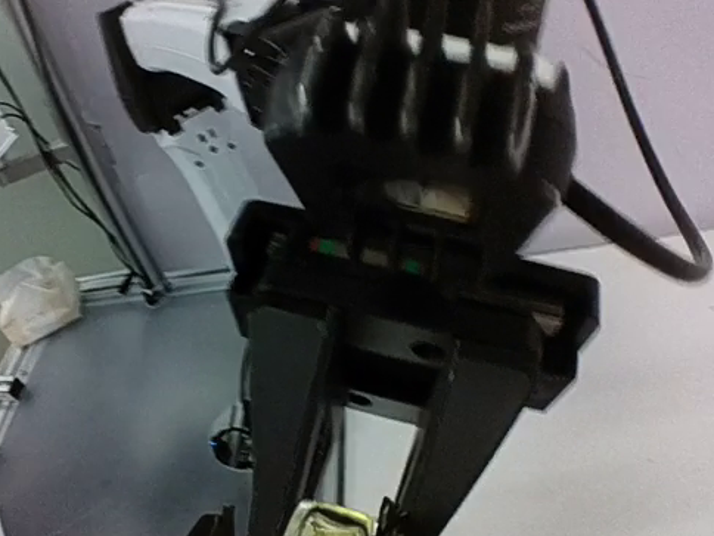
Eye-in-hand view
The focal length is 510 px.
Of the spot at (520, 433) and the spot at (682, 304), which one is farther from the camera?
The spot at (682, 304)
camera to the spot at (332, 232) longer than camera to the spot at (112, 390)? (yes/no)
No
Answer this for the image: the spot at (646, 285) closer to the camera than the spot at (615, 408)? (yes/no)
No
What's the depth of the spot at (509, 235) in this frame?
About 3.2 inches
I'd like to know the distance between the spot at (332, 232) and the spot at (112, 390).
About 25.2 inches
